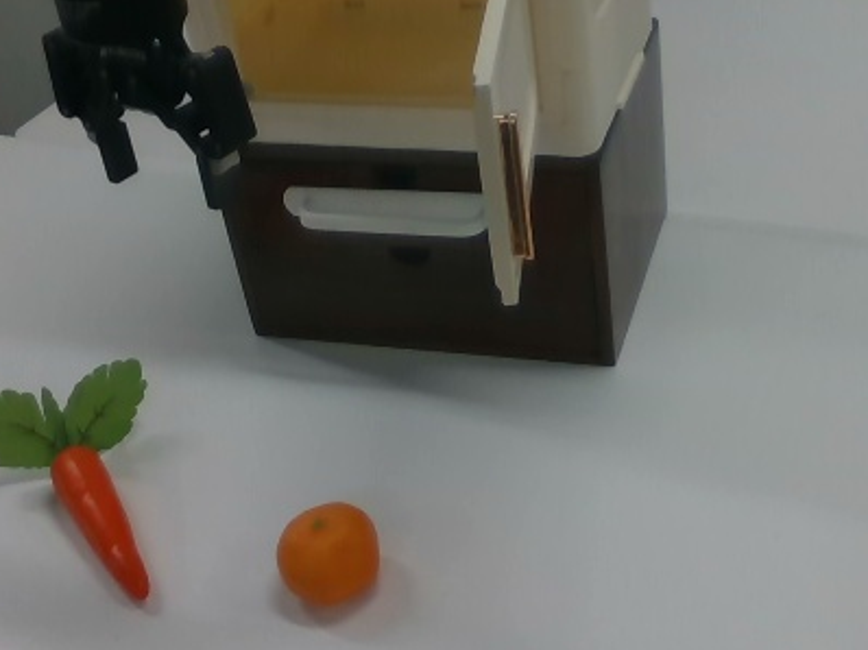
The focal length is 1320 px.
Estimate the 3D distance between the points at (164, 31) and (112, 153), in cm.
12.4
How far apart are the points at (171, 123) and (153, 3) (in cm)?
7.3
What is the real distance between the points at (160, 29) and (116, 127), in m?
0.115
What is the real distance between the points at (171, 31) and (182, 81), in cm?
3.7
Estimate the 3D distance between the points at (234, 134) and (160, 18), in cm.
8.0
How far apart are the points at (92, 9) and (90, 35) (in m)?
0.017
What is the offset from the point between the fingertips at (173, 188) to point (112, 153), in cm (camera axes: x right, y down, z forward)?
-4.2, -2.3, 0.9
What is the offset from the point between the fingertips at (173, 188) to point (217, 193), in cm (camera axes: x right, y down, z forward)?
3.5, 0.5, -3.7
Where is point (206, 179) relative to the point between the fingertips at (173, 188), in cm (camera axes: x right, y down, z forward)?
3.0, -0.3, -4.4
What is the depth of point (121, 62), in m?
0.806
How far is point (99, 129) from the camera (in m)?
0.859
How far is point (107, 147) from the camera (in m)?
0.865
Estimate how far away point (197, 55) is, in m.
0.779
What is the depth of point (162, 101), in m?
0.795
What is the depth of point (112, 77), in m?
0.810
